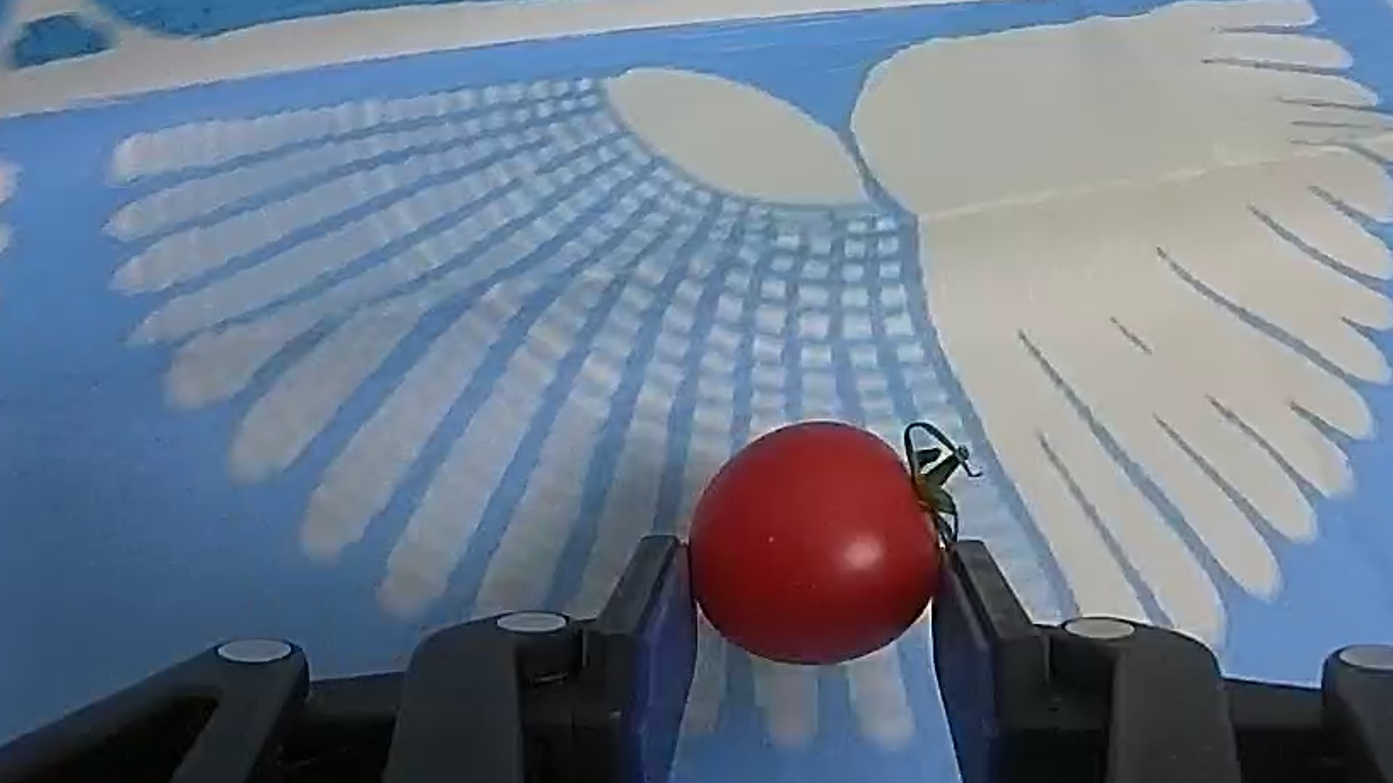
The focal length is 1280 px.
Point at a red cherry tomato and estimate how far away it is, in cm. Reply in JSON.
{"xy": [811, 566], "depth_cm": 13.6}
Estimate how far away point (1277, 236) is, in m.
0.257
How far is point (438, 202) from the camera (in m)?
0.227
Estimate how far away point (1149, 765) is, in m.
0.079
